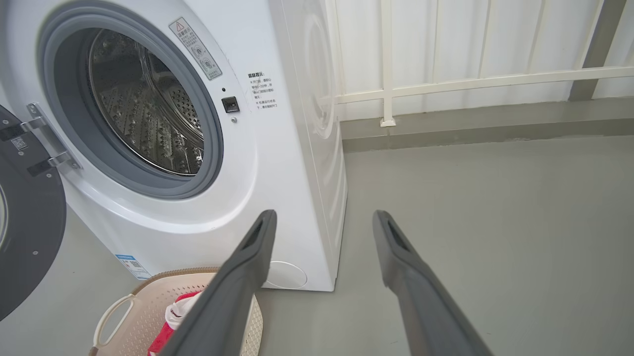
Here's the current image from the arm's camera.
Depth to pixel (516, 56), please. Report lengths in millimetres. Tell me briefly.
Pixel (516, 56) sits about 1013 millimetres away.
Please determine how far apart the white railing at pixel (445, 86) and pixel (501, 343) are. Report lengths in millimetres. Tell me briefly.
Just about 993 millimetres.
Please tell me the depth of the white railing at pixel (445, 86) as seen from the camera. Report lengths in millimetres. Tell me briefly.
I'd say 1078 millimetres.
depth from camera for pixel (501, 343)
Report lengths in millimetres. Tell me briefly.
Maybe 426 millimetres.
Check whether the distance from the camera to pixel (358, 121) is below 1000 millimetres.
no
